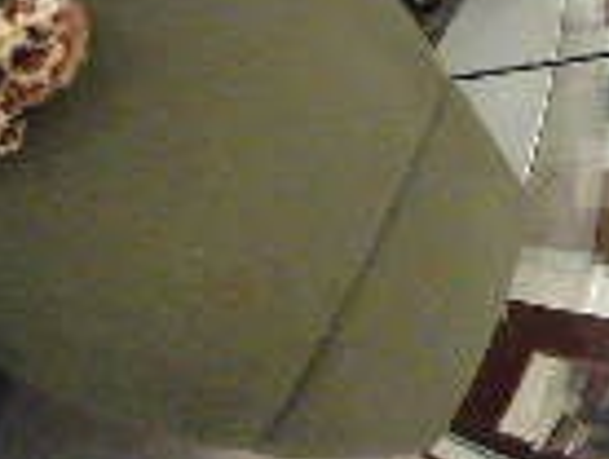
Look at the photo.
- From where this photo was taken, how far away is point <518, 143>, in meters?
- About 2.107 m.
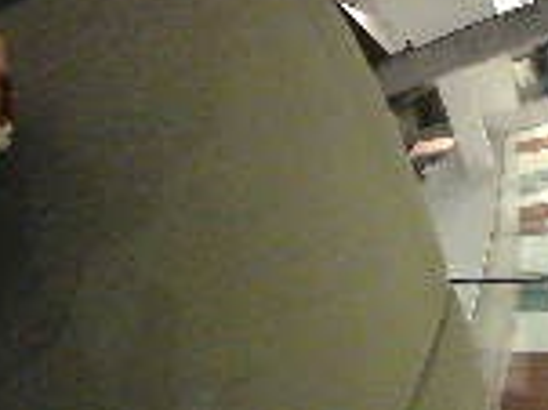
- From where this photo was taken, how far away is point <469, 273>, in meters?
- About 2.215 m.
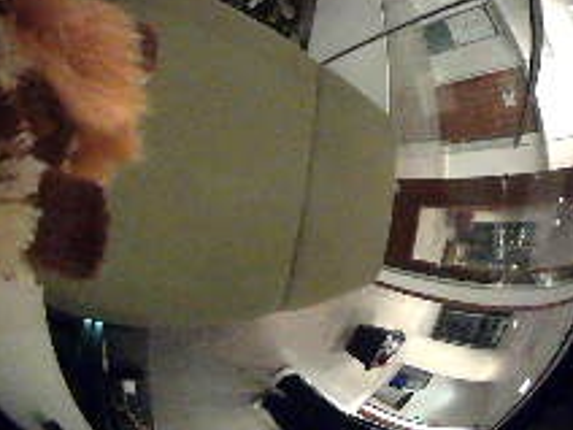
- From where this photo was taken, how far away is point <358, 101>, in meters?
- About 0.637 m.
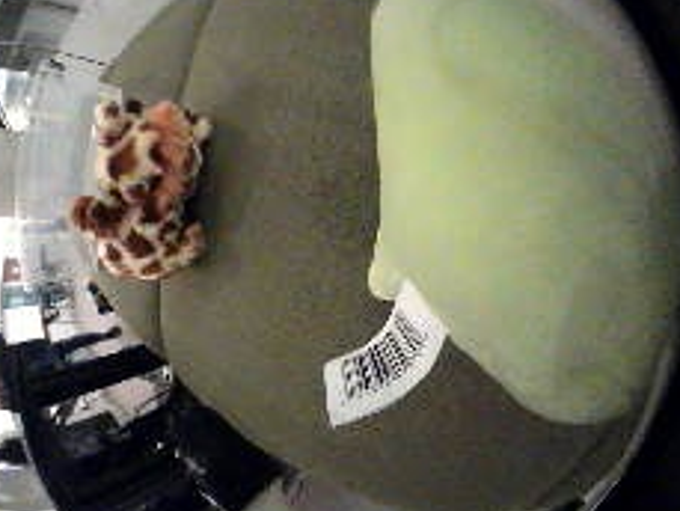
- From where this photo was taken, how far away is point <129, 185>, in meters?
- About 0.108 m.
